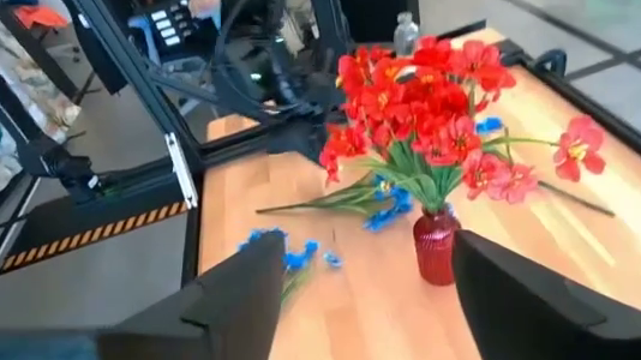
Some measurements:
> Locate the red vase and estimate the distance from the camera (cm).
(435, 244), 46.0 centimeters
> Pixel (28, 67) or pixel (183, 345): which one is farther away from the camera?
That's pixel (28, 67).
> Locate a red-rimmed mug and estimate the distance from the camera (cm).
I don't see a red-rimmed mug.
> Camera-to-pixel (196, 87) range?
It's about 74.4 centimeters away.
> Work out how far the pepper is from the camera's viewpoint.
I can't see the pepper here.
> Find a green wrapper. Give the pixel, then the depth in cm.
I'd need a view that shows the green wrapper, and this one doesn't.
